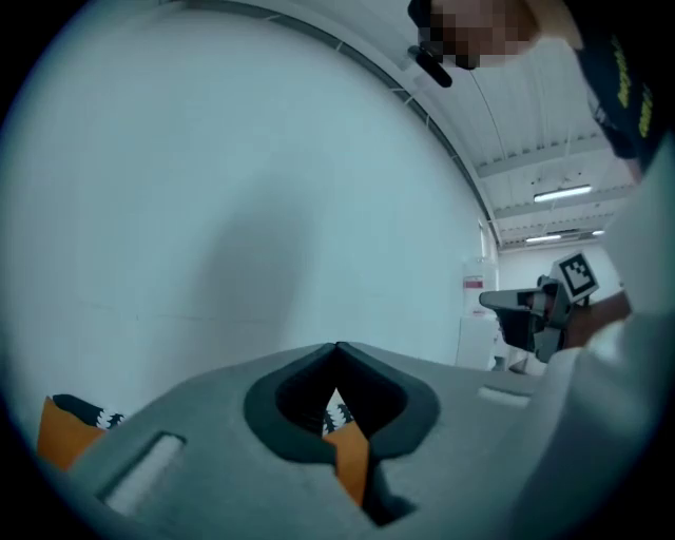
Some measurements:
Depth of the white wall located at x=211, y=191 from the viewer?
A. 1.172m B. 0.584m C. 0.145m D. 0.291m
D.

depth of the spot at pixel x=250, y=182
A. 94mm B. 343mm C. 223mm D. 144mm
B.

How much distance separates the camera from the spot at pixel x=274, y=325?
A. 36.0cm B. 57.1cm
A.

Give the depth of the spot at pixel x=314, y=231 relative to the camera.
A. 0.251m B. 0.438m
B.

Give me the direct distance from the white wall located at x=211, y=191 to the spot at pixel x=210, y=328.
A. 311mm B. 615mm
A.

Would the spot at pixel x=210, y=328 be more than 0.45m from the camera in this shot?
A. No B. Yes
A.

